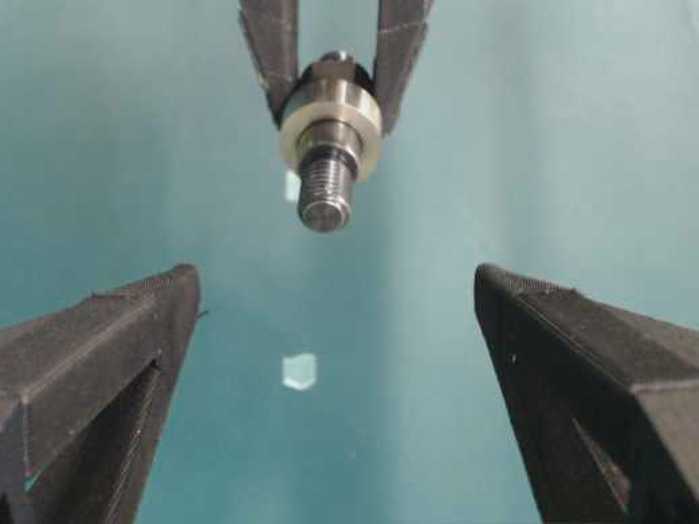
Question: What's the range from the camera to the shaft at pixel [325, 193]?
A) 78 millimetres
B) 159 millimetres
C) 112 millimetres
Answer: B

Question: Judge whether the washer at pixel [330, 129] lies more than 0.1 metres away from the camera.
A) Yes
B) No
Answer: A

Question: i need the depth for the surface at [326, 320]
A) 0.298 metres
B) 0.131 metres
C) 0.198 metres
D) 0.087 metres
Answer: A

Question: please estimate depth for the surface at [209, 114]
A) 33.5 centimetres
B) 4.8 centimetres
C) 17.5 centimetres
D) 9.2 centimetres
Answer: A

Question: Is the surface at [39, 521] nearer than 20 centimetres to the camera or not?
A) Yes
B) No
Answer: A

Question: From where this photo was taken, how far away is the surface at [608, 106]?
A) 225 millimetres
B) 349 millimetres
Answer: B

